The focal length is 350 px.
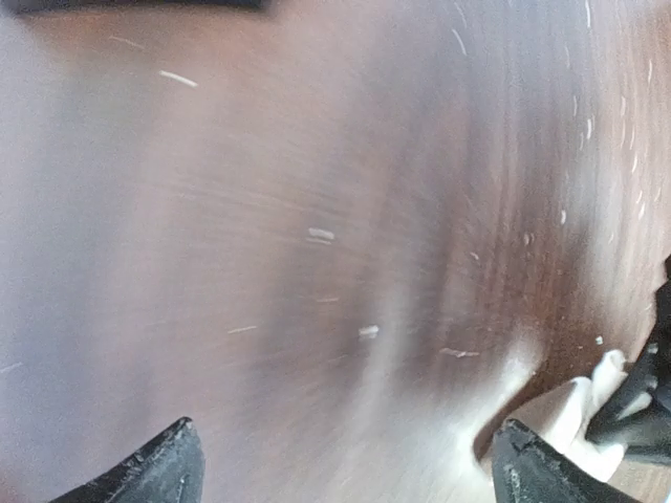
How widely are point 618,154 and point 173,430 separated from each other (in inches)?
9.98

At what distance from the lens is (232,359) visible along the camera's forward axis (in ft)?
0.495

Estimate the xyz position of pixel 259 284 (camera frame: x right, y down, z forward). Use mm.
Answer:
(-38, 10, 152)

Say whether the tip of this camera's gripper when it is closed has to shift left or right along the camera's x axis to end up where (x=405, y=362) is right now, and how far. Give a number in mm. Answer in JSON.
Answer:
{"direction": "right", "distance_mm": 26}

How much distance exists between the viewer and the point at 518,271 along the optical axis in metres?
0.158

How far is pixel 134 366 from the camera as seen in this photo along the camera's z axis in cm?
14.8

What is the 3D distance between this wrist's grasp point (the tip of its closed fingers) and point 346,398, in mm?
60

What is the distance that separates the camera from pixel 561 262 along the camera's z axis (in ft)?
0.522

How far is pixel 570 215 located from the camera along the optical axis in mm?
160

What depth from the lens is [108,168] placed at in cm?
15.1

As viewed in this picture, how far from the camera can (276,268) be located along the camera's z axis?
153 mm

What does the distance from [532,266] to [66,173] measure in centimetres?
25.1

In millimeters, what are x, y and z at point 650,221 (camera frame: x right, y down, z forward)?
(192, -25, 163)

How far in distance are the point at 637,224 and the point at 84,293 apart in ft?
1.032

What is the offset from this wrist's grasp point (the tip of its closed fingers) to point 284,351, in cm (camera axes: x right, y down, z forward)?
(-2.8, -1.3, 5.9)

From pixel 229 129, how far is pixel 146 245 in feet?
0.223

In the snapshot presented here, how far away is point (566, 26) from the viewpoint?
165 millimetres

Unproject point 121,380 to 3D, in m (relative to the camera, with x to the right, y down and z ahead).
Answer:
(-0.113, 0.060, 0.148)

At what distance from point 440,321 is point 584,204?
105 mm

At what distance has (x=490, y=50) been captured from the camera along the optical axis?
6.35 inches

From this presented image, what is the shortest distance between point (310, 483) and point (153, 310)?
113mm

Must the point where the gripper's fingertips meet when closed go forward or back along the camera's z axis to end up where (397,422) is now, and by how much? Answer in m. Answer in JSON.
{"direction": "forward", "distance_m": 0.060}
